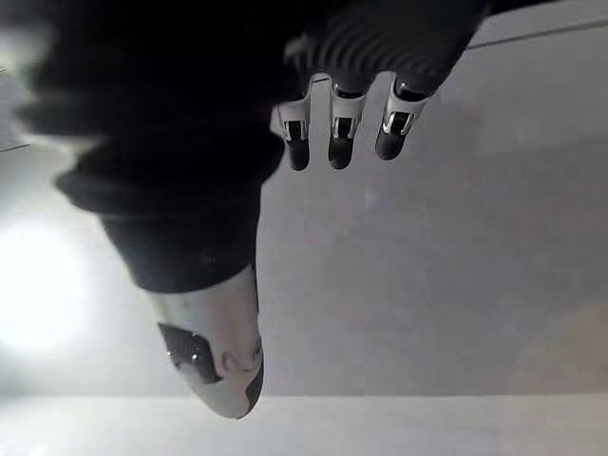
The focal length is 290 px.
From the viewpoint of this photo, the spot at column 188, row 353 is 2.9 in away.
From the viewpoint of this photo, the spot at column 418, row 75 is 2.7 in away.
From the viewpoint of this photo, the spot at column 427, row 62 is 2.5 in away.
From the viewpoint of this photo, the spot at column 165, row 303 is 2.6 in away.
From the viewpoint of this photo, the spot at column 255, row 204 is 2.5 in away.
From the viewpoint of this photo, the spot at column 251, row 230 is 2.6 in away.
